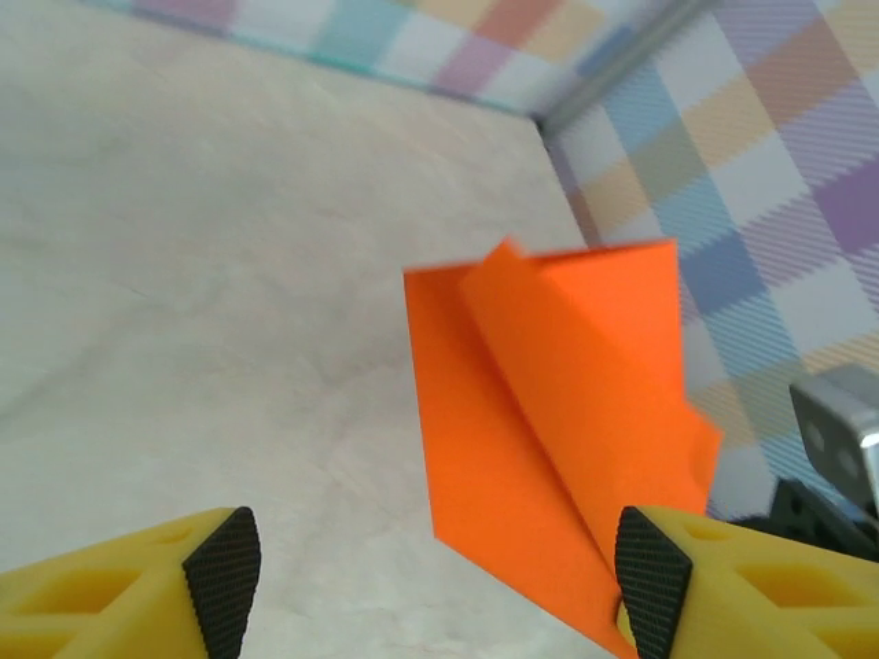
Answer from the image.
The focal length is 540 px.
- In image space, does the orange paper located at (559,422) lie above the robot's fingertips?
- Yes.
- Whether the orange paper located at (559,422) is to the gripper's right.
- yes
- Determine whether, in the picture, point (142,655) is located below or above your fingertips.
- Point (142,655) appears below the fingertips in the picture.
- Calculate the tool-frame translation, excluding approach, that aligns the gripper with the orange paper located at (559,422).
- It's 1.5 in right and 1.1 in down.
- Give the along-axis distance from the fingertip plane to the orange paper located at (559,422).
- 2.8 in more.
